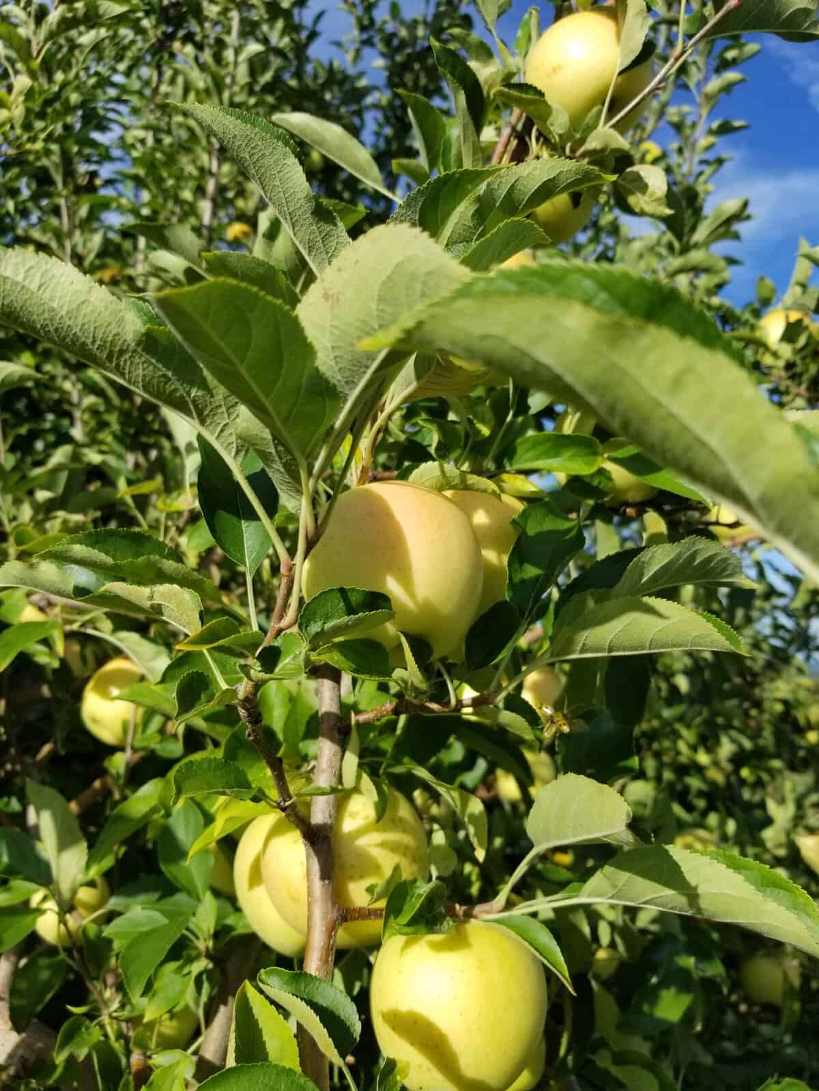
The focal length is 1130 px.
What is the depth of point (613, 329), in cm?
26.2
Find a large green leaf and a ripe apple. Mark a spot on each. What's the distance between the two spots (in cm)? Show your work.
Large green leaf: pixel (276, 179), depth ≈ 42.1 cm
Ripe apple: pixel (402, 560), depth ≈ 46.9 cm
Offset across the image ≈ 15.1 cm
Depth offset = 46.9 − 42.1 = 4.8 cm
Straight-line distance = √(offset across the image² + depth offset²) = √(15.1² + 4.8²) = 15.8 cm
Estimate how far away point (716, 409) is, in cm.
26.4
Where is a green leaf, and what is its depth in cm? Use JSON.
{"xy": [635, 629], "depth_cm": 47.7}
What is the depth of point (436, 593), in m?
0.477
